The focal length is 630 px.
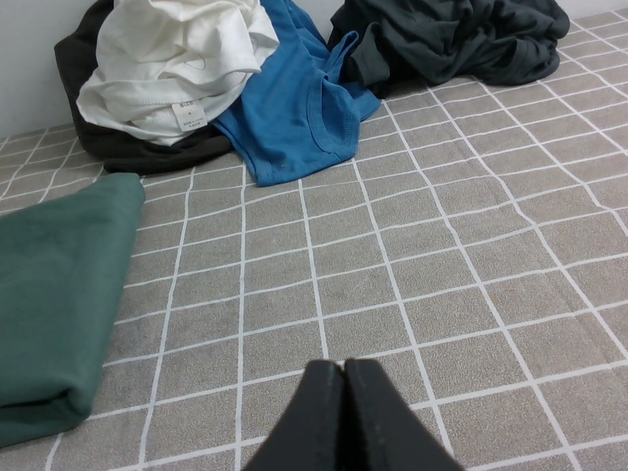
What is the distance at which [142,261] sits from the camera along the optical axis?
0.465 m

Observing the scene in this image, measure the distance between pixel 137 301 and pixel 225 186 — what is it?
0.149 metres

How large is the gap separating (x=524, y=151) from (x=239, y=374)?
0.281 metres

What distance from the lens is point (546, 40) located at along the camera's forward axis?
24.00 inches

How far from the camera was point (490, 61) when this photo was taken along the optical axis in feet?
1.980

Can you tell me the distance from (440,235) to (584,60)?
1.001ft

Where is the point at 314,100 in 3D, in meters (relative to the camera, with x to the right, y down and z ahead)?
(0.001, -0.123, 0.575)

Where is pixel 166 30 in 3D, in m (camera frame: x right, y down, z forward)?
(-0.133, -0.186, 0.575)

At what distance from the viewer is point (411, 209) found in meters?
0.448

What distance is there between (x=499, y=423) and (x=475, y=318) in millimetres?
71

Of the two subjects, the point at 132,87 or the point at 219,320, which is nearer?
the point at 219,320

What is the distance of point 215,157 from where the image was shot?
1.929 ft

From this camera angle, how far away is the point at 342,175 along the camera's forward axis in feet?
1.683

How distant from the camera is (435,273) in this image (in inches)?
15.00

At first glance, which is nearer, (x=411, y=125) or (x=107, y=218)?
(x=107, y=218)

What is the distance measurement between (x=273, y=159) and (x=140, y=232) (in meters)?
0.129

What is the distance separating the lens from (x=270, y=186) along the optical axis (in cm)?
52.1

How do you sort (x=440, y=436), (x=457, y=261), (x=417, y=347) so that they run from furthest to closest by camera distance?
(x=457, y=261) > (x=417, y=347) > (x=440, y=436)

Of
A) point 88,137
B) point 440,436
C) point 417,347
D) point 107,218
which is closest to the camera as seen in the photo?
point 440,436

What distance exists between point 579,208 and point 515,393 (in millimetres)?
163

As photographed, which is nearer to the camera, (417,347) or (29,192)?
(417,347)

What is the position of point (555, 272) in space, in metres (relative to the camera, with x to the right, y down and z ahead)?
(0.139, 0.021, 0.360)

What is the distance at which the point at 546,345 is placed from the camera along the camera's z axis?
0.315 m
